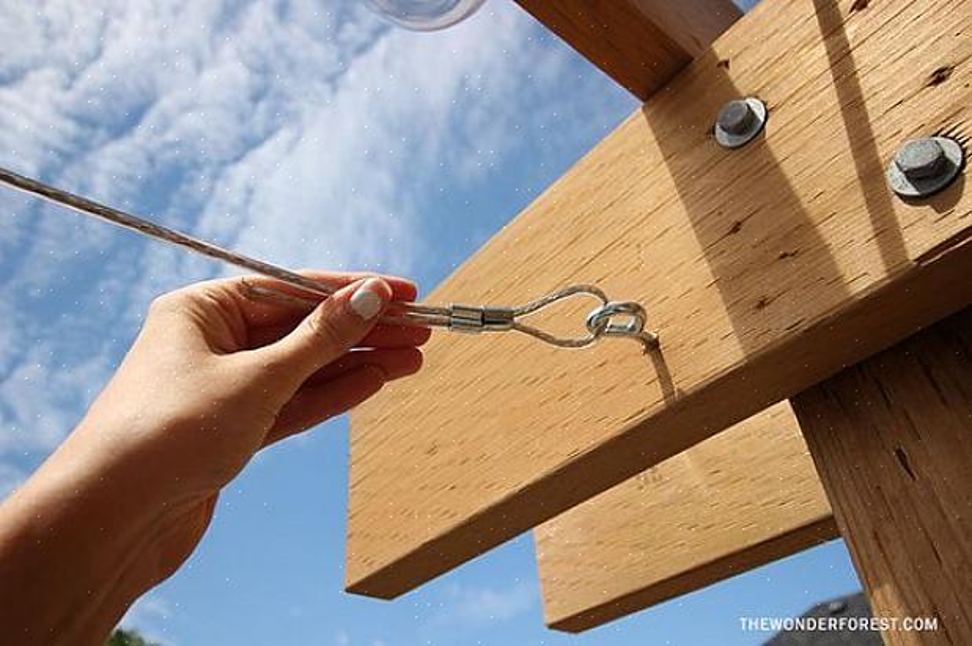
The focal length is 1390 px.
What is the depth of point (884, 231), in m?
0.582
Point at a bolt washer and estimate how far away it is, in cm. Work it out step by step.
Position in the image: (933, 181)
Edge pixels: (894, 190), (964, 153)
Size in pixels = sqrt((964 - 894)^2 + (190 - 153)^2) = 79 px
True size ≈ 3.3 cm
Distance = focal length * true size / size in pixels = 1390 * 3.3 / 79 = 58.1 cm
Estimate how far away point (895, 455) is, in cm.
60.7
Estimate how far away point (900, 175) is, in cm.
58.1
